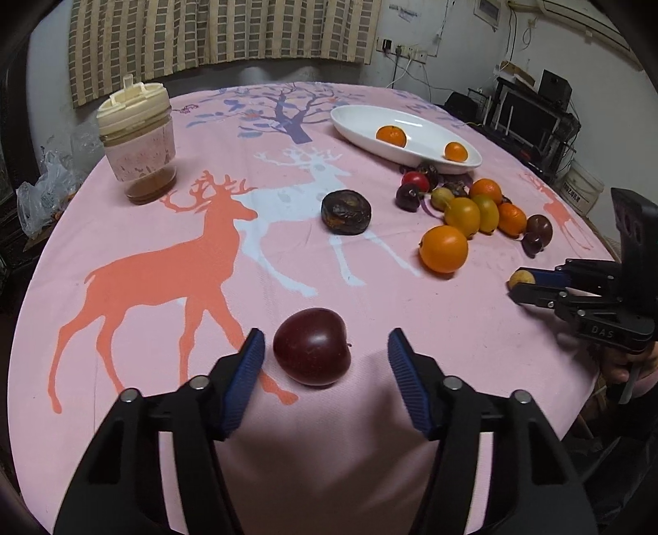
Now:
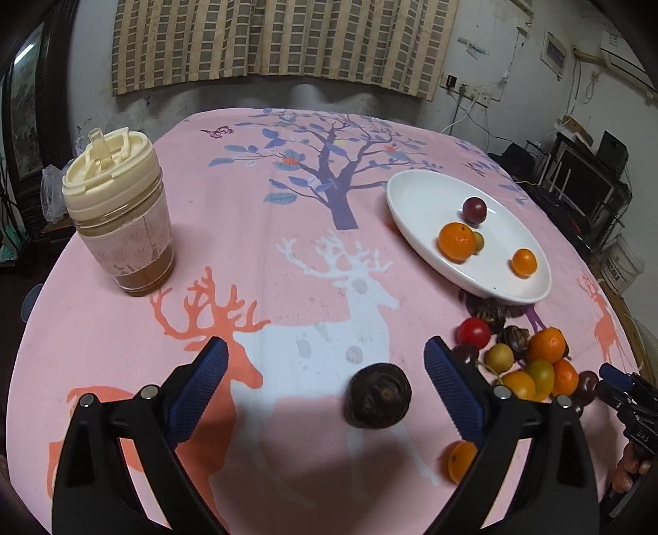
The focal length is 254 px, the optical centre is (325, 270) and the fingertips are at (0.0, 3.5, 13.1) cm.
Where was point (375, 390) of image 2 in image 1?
[342, 201]
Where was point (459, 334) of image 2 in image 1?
[402, 182]
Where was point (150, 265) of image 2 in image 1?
[160, 172]
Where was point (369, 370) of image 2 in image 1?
[334, 192]
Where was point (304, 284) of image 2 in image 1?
[278, 170]
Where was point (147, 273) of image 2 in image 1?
[157, 180]
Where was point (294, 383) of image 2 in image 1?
[281, 215]
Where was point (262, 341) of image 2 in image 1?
[253, 197]
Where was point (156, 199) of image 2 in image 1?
[168, 120]
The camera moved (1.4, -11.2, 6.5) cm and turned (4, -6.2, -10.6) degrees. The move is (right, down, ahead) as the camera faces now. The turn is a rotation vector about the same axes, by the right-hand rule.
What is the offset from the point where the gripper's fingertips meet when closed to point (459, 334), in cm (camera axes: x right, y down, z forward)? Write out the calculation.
In image 1: (402, 182)
Lens distortion: too large to triangulate
Depth: about 18.7 cm
Right of the camera: about 11.3 cm
Down from the camera: about 5.3 cm
Offset = (right, down, depth) - fingertips = (11.3, 5.3, 18.7) - (0.0, 3.5, 13.1) = (11.3, 1.8, 5.6) cm
If I closed now, would that point be between the fingertips? no
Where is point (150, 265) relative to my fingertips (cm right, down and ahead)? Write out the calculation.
In image 1: (160, 172)
Lens distortion: too large to triangulate
Depth: about 16.7 cm
Right of the camera: about -13.9 cm
Down from the camera: about -0.4 cm
Offset = (right, down, depth) - fingertips = (-13.9, -0.4, 16.7) - (0.0, 3.5, 13.1) = (-13.9, -3.9, 3.6) cm
If I closed now, would that point be between the fingertips? no
